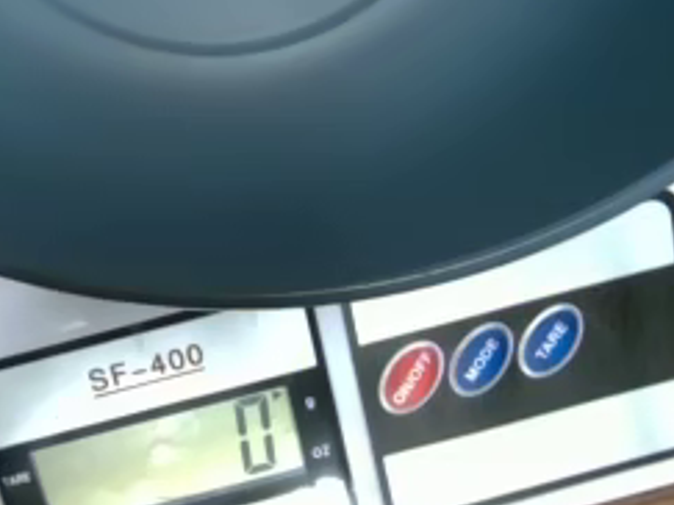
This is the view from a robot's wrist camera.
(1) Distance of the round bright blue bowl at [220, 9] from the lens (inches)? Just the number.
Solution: 6.2
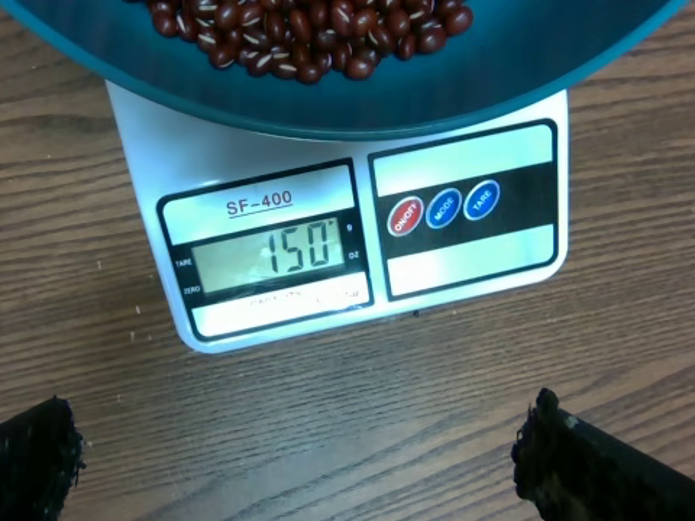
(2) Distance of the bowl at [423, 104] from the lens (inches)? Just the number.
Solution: 3.9
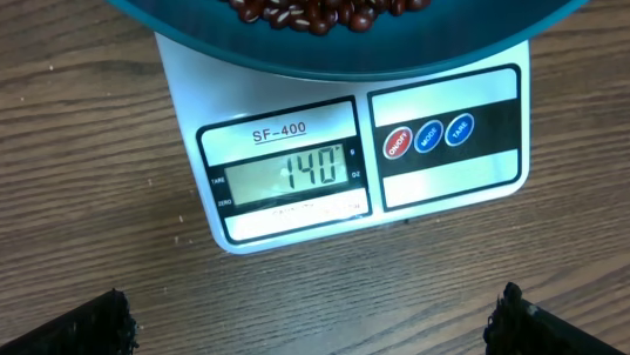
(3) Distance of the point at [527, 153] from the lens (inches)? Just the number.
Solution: 7.0
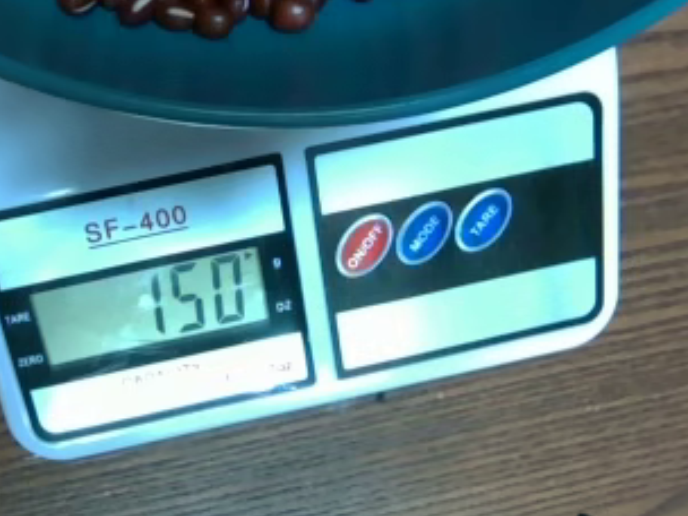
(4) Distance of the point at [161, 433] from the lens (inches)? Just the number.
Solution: 6.8
